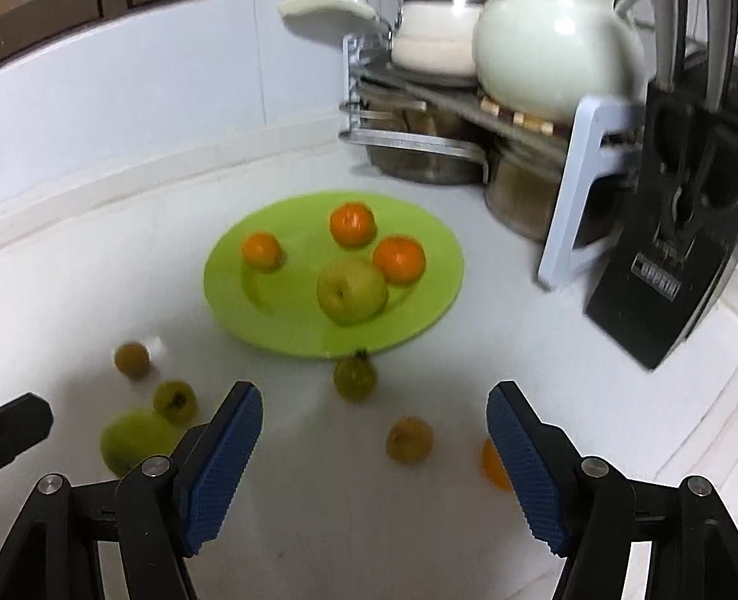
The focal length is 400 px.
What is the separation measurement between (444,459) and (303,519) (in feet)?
0.29

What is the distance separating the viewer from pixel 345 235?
351mm

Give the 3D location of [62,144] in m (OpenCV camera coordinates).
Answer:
(-0.427, -0.207, 0.398)

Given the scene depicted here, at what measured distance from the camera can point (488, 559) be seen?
173mm

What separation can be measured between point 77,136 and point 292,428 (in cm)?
49.2

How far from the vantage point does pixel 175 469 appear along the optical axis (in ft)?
0.25

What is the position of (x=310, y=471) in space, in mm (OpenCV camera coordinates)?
(-34, 101, 217)

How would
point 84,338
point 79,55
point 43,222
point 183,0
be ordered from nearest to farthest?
1. point 84,338
2. point 79,55
3. point 183,0
4. point 43,222

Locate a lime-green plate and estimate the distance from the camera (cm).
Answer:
(239, 299), 30.4 cm

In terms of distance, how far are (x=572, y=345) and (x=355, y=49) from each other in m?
0.46

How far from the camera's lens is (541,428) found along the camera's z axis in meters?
0.09

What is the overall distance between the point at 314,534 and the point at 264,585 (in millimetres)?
41

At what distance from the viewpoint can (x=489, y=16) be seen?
0.25m

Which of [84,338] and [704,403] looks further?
[84,338]

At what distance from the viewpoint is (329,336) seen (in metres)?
0.28

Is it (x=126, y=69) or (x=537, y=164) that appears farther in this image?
(x=126, y=69)

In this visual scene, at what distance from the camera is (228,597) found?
157mm

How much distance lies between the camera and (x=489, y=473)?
0.20 m
